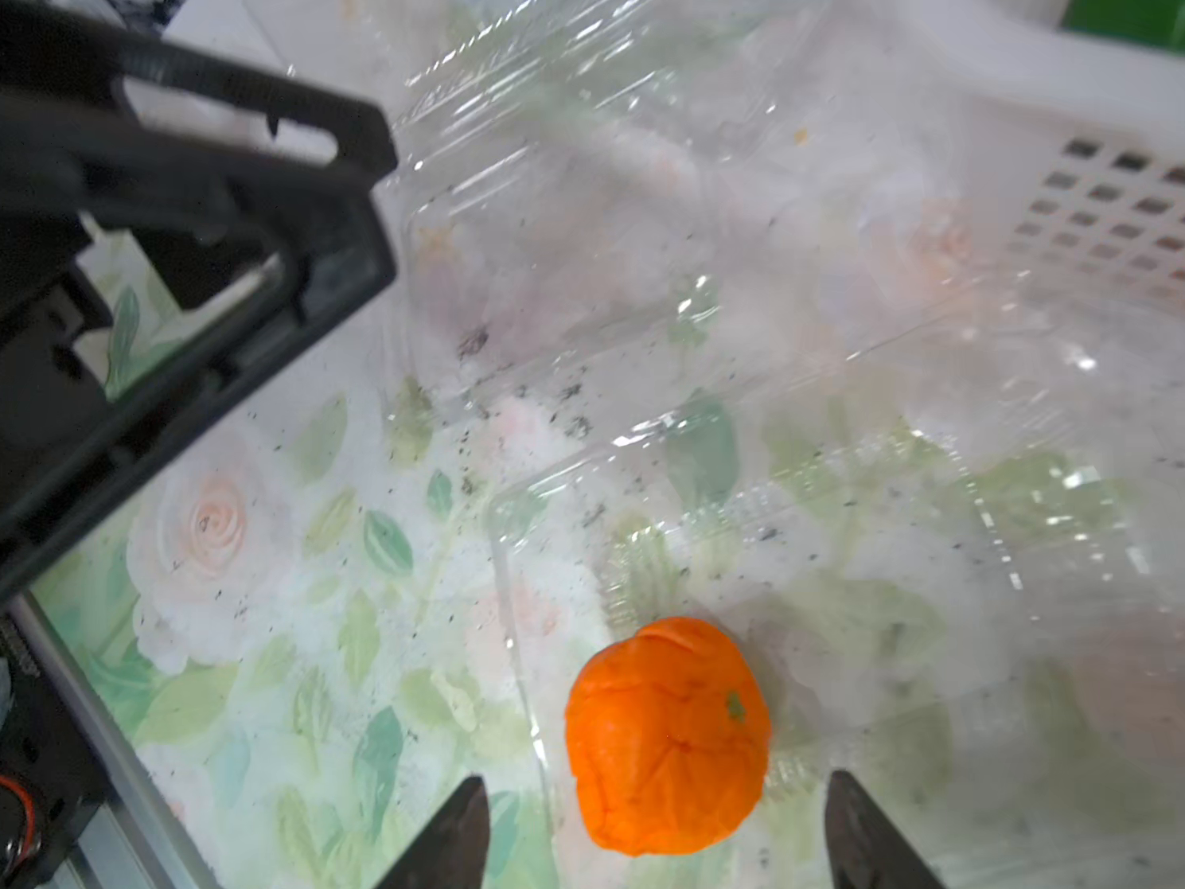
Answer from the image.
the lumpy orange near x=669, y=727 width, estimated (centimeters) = 6.1
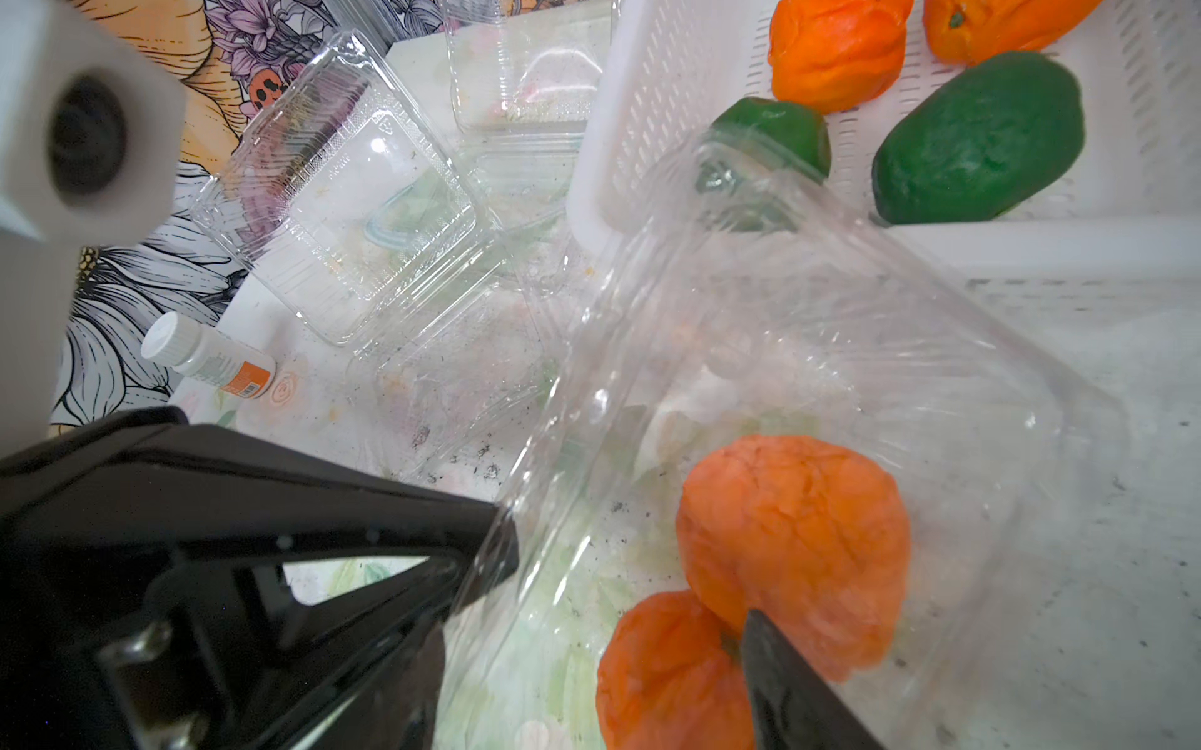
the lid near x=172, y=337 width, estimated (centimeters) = 4.1
